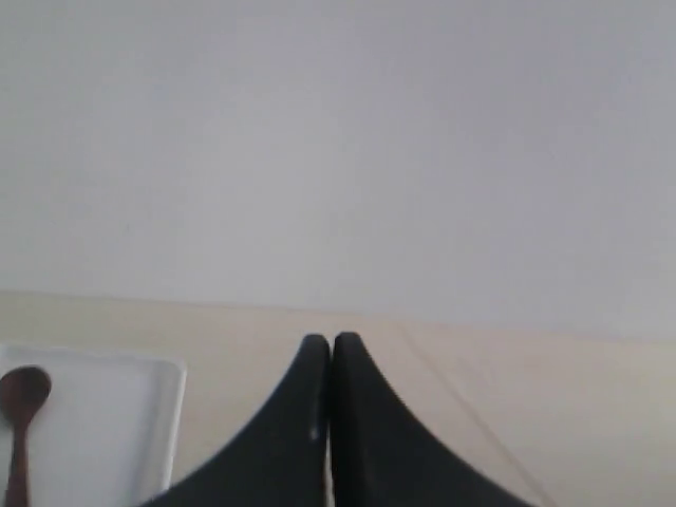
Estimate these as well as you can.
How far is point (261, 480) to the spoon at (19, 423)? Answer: 0.452 metres
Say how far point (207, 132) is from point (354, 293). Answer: 0.296 metres
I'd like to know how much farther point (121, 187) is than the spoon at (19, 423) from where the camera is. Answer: 0.192 metres
